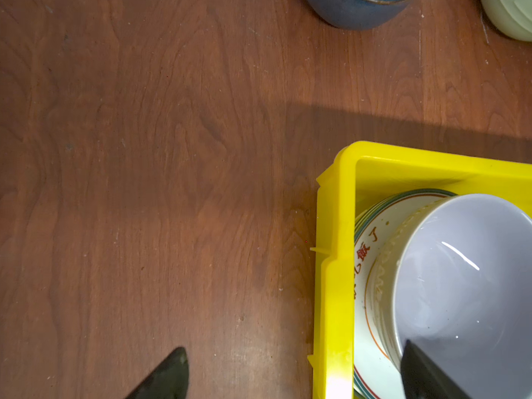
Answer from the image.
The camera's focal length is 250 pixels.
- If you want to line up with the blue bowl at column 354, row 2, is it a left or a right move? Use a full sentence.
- The lateral correction needed for the blue bowl at column 354, row 2 is to the right.
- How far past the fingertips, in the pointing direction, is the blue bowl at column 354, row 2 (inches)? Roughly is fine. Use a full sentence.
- Along where the gripper points, the separation between its tips and the blue bowl at column 354, row 2 is 9 inches.
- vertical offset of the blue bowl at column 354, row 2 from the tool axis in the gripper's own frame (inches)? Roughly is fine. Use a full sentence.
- In the gripper's frame, the blue bowl at column 354, row 2 sits relative to its pointing line, up or down, at 6 inches up.
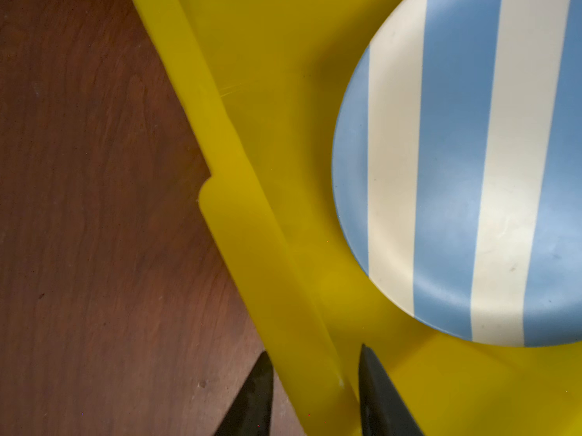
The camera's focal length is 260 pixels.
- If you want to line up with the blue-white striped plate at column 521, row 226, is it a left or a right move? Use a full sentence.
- The lateral correction needed for the blue-white striped plate at column 521, row 226 is to the right.
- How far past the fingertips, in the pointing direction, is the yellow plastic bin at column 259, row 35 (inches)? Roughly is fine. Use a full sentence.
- Along where the gripper points, the separation between its tips and the yellow plastic bin is 4 inches.
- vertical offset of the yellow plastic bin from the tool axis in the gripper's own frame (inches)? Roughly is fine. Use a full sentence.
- In the gripper's frame, the yellow plastic bin sits relative to its pointing line, up or down, at 4 inches up.
